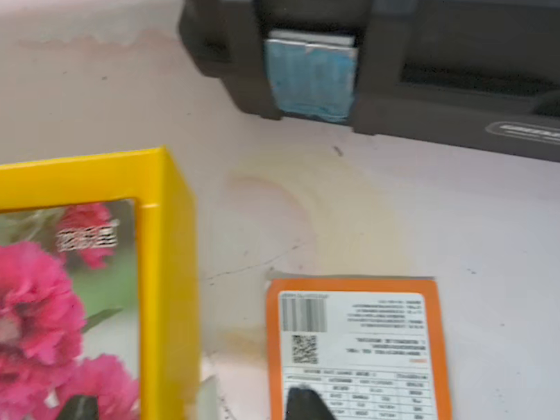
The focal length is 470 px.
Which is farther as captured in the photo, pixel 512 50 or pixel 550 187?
pixel 550 187

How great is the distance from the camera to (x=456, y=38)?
221mm

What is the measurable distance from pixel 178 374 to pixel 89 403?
2.94 inches

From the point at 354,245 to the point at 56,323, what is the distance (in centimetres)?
21.3

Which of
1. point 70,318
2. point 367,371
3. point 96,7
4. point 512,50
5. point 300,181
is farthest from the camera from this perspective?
point 96,7

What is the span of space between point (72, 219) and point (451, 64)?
194mm

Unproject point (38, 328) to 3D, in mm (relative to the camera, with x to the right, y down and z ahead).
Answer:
(-107, 49, 196)

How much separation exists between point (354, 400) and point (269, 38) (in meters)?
0.219

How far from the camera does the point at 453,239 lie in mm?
345

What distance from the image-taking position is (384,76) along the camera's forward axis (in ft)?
0.801

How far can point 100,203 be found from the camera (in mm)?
210

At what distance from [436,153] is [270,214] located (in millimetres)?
123

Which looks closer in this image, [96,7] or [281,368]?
[281,368]

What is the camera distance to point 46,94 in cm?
39.6

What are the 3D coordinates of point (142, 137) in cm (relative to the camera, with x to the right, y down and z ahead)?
(-11.8, -5.8, 37.9)

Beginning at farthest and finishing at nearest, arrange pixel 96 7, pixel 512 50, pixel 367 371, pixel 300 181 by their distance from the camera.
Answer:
pixel 96 7
pixel 300 181
pixel 367 371
pixel 512 50

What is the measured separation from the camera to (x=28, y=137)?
388 mm

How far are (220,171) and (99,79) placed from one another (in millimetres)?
144

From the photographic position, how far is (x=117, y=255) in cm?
20.6

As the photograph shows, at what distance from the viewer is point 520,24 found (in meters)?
0.207

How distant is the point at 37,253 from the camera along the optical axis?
202mm

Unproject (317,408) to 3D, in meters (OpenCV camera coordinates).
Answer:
(0.006, 0.033, 0.094)

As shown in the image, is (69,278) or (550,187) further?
(550,187)
